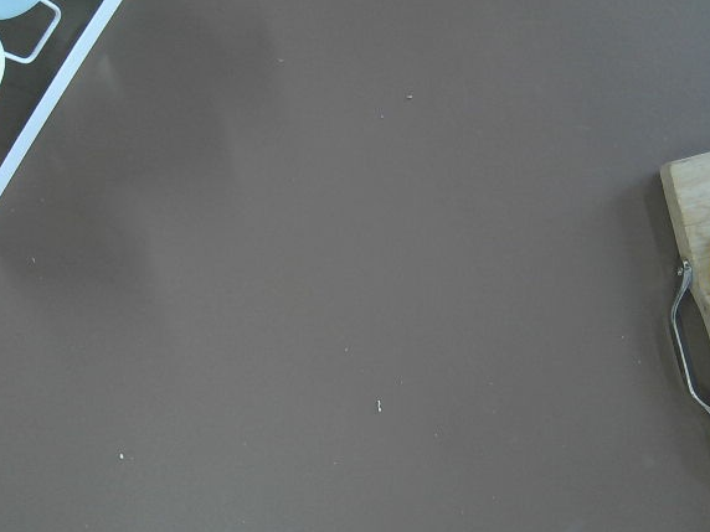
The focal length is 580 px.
depth of the point at (704, 153)
[A] 716 millimetres
[B] 353 millimetres
B
What is the depth value of the point at (191, 140)?
[A] 194 millimetres
[B] 397 millimetres
[C] 95 millimetres
B
The point at (643, 294) is how far from the camera?
[A] 630 millimetres
[B] 368 millimetres
B
Distance, the point at (191, 140) to the point at (548, 21)?
[A] 461 millimetres
[B] 247 millimetres
B
Find the real distance, not the image one, between the point at (643, 294) and the point at (704, 153).
[A] 54 millimetres
[B] 94 millimetres
B
